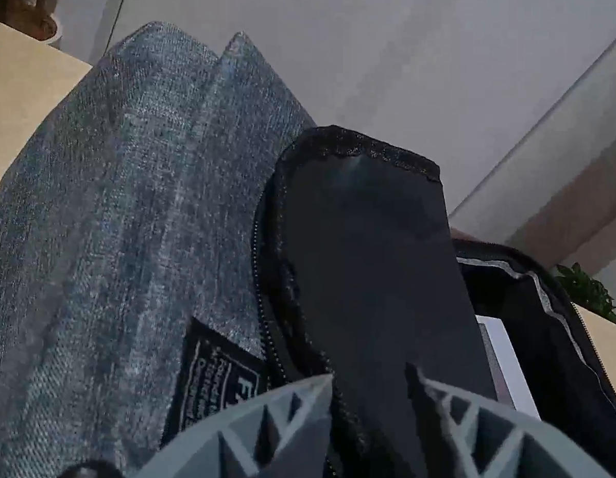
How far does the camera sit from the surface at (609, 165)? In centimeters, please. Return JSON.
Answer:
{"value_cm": 184}
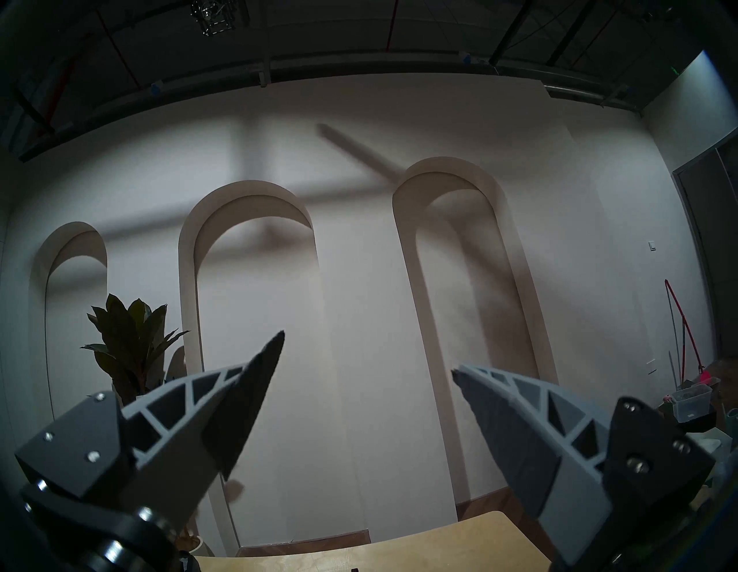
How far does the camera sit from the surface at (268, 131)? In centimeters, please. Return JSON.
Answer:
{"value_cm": 175}
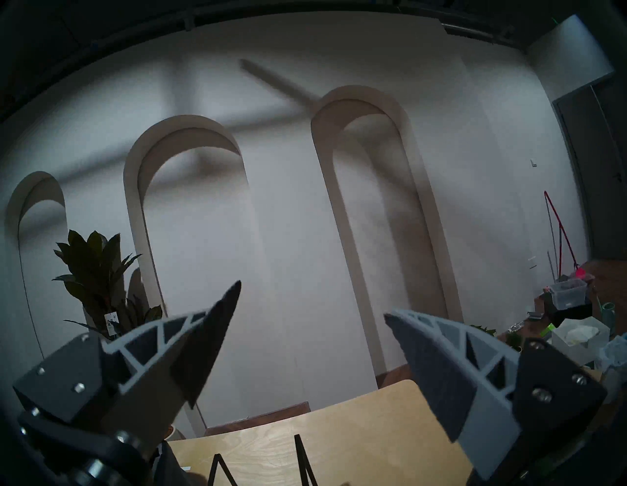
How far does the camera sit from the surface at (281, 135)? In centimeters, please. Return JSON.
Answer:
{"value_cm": 157}
